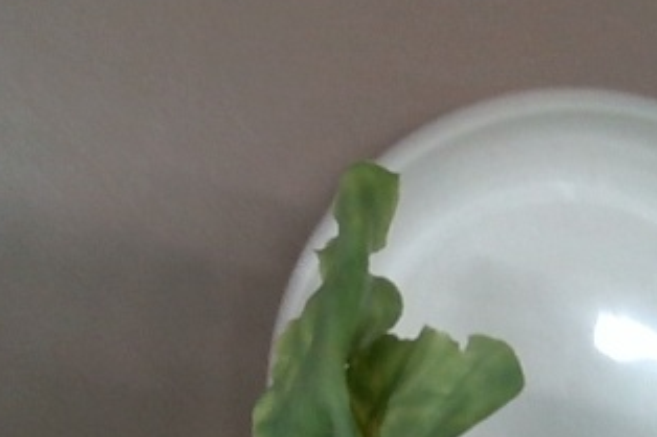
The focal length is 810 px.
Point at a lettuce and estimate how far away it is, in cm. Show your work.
Position in the image: (360, 406)
Opposite edges: (277, 342), (500, 406)
Size in pixels = √((500 − 277)² + (406 − 342)²) = 232 px
Real size ≈ 4.6 cm
Distance from the camera = focal length × real size / size in pixels = 810 × 4.6 / 232 = 16.1 cm
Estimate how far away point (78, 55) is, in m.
0.29
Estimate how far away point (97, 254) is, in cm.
28.7
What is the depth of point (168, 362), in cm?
28.4
